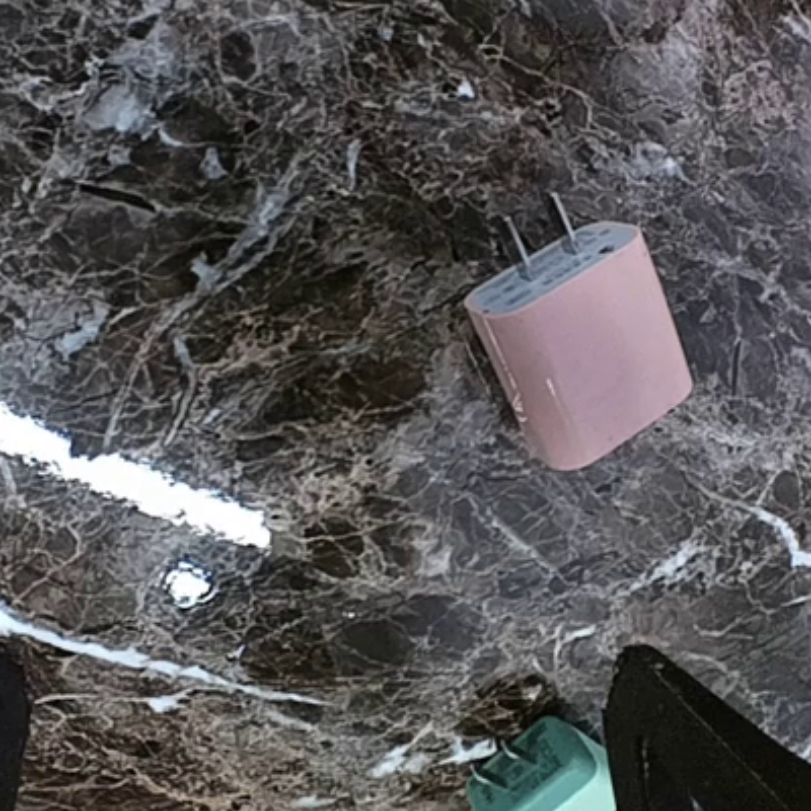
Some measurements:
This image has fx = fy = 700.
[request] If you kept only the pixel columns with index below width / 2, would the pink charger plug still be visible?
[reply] No
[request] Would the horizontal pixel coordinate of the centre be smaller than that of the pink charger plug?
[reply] Yes
